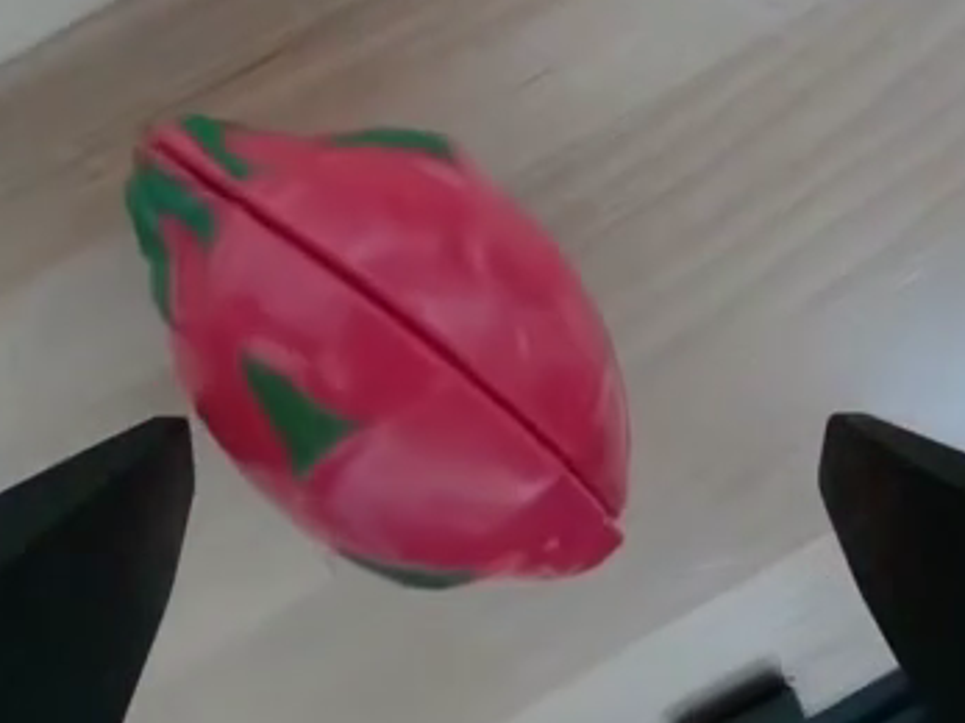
In the gripper frame, the vertical correction needed to align with the red oval toy fruit is 2.2 cm up.
The camera sees the red oval toy fruit at a depth of 8.8 cm.
To reach the red oval toy fruit, the hand has to go left.
